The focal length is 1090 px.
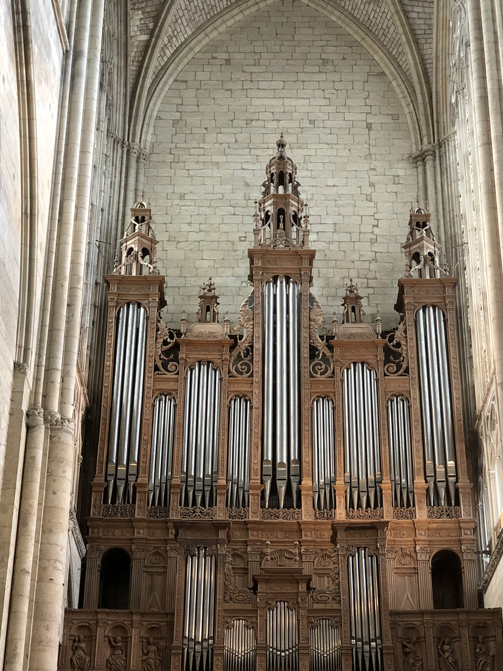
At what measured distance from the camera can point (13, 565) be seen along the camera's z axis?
13.0 meters

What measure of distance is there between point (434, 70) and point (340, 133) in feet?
8.15

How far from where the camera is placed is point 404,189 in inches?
933

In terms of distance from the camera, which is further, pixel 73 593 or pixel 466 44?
pixel 466 44

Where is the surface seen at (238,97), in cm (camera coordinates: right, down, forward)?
(-30, -541, 2497)

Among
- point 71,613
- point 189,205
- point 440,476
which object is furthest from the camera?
point 189,205

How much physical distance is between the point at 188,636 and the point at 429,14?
51.1 feet

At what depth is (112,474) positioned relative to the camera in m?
18.3

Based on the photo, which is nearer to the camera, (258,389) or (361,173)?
(258,389)

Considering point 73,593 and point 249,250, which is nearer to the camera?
point 73,593

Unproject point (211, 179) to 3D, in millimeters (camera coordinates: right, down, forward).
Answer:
(-866, -3401, 23887)

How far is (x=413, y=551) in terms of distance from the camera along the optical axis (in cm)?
1778

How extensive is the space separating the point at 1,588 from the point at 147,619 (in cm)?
308

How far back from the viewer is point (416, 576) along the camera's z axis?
17.6 metres

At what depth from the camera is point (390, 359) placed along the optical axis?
65.3 ft

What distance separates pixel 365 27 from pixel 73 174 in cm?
1194

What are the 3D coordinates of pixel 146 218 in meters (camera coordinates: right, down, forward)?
(-2.04, -2.28, 21.35)

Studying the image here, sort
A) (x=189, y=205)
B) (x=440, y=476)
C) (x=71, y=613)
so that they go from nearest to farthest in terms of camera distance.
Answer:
(x=71, y=613) → (x=440, y=476) → (x=189, y=205)

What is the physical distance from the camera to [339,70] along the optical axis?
994 inches

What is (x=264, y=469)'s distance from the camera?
18436 millimetres

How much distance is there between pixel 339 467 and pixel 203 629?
173 inches

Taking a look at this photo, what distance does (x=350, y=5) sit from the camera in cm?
2569

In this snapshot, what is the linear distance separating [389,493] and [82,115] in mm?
7850
